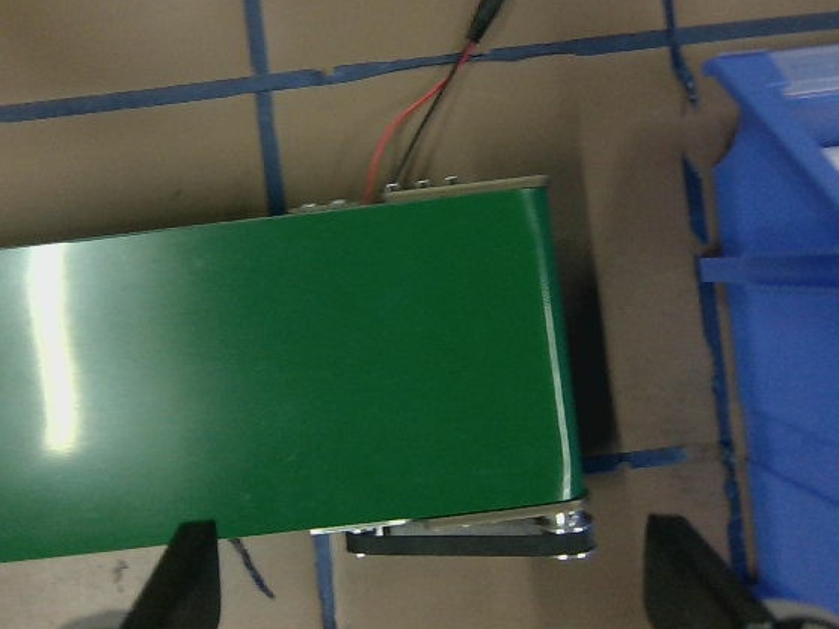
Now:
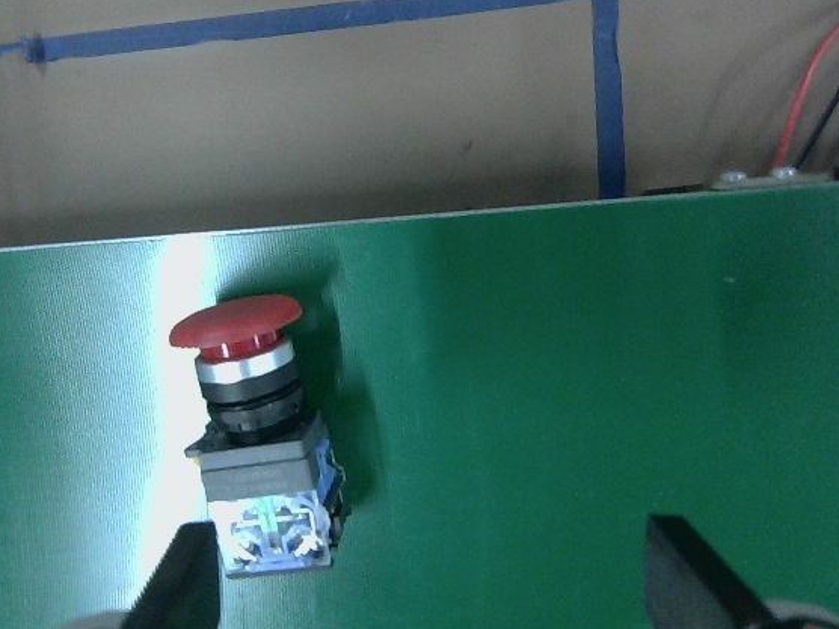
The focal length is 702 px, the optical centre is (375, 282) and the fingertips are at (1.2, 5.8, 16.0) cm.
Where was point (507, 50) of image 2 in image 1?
[200, 128]
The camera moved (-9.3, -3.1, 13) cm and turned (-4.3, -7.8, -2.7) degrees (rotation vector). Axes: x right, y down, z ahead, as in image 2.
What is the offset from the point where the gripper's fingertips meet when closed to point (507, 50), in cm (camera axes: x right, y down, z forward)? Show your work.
Match in image 1: (200, 128)
Lens distortion: small
Without the rotation = (200, 128) rotated by (4.3, 7.8, 2.7) degrees = (305, 70)
Shift in x = 305 - 507 = -202 px
Pixels from centre = 305 - 375 = -70 px
Depth = (focal length * move right - pixels from centre * move ahead) / shift = (702 * (-9.3) - (-70) * 13) / (-202) = (-6528.6 - (-910)) / (-202) = -5618.6 / (-202) = 27.8 cm
Right of the camera = (x - centre x) * depth / focal length = (507 - 375) * 27.8 / 702 = 5.2 cm
Down from the camera = (y - centre y) * depth / focal length = (50 - 282) * 27.8 / 702 = -9.2 cm
From the fingertips = (right, down, depth) - fingertips = (5.2, -9.2, 27.8) - (1.2, 5.8, 16.0) = (4.0, -15.0, 11.8) cm
If I closed now, would that point be between the fingertips? no
